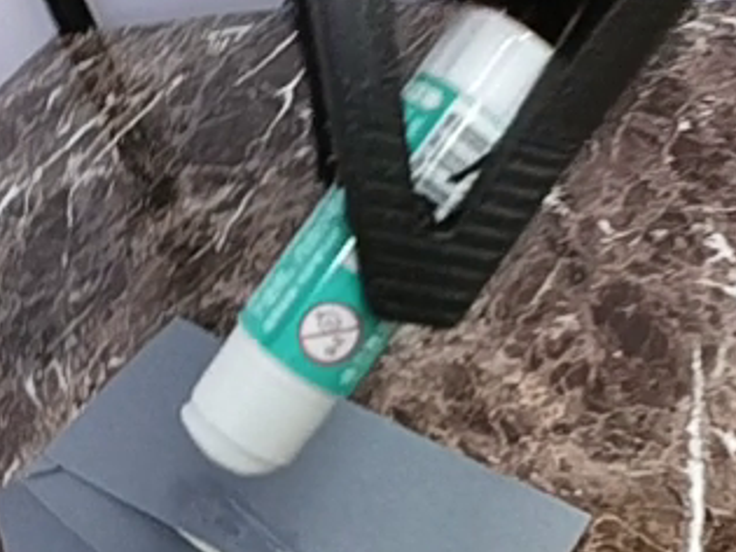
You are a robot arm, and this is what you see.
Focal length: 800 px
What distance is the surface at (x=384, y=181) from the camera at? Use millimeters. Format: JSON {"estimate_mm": 116}
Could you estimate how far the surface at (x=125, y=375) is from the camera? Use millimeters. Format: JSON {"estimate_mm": 363}
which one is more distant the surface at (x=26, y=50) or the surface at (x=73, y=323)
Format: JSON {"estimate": "surface at (x=26, y=50)"}
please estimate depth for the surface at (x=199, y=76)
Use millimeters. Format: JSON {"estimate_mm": 571}
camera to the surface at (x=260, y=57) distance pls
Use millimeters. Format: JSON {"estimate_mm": 568}
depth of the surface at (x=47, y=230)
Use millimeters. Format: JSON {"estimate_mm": 471}
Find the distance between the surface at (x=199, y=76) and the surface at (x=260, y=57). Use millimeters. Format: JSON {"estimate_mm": 47}
